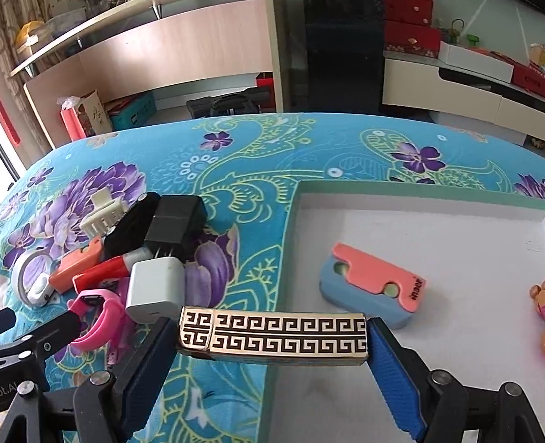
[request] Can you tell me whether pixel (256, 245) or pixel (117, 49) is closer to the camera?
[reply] Pixel (256, 245)
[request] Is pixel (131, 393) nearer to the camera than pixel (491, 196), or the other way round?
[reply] Pixel (131, 393)
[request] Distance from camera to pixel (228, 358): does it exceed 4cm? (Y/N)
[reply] Y
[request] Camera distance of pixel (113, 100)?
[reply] 139.6cm
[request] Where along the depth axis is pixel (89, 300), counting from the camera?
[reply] 18.0cm
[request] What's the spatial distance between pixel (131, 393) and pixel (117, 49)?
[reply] 169.7cm
